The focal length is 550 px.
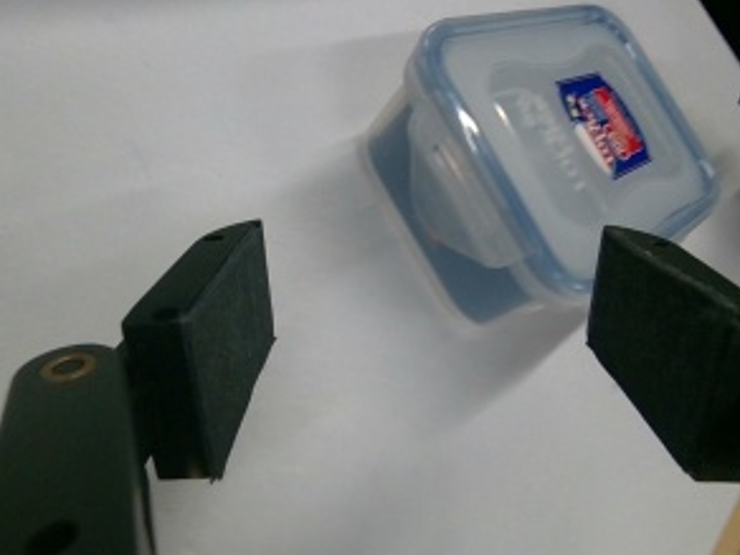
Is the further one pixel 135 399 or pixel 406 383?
pixel 406 383

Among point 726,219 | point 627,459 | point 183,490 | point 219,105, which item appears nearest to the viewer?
point 183,490

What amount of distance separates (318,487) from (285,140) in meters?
0.105

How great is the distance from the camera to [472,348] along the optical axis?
0.185m

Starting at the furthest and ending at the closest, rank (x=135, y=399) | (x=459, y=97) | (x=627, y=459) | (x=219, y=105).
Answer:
(x=627, y=459) > (x=219, y=105) > (x=459, y=97) > (x=135, y=399)

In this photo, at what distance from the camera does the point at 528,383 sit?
0.632 feet

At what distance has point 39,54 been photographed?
0.485 feet

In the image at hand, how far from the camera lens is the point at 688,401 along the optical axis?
0.079m

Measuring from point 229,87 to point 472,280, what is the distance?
0.323ft

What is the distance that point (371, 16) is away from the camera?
0.222 meters

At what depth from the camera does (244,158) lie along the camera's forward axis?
0.550 feet

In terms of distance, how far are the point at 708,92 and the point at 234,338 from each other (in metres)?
0.410

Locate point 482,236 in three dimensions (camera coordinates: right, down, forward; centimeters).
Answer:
(3.2, -1.1, 15.3)

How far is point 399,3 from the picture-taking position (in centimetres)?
23.5

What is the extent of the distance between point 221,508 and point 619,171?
15.2 cm

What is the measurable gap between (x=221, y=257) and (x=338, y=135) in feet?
0.361

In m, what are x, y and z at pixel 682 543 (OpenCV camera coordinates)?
(0.119, 0.102, 0.203)

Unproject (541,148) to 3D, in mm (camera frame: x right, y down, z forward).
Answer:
(50, -38, 158)

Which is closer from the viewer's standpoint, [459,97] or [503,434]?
[459,97]

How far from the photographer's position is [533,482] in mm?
178

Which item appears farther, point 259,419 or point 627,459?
point 627,459

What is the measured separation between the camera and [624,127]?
186 mm
